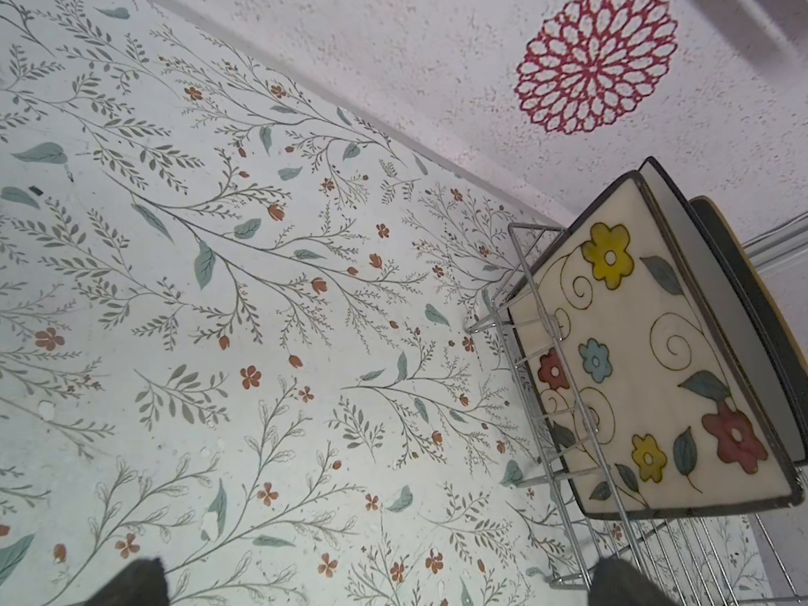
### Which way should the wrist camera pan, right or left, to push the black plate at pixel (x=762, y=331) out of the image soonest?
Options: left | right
left

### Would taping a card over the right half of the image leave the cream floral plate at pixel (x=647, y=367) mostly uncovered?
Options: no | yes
no

